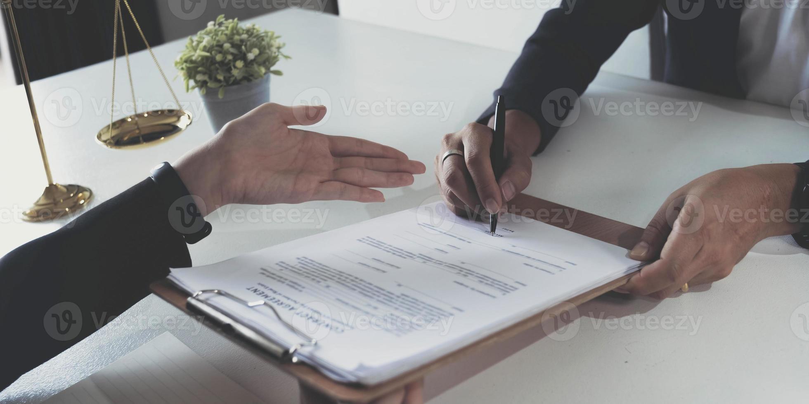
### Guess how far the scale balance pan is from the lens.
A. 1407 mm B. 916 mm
B

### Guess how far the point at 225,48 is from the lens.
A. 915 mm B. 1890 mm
A

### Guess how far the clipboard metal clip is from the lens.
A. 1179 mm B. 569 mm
B

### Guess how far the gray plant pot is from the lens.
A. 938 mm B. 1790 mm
A

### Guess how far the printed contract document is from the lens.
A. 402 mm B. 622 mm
B

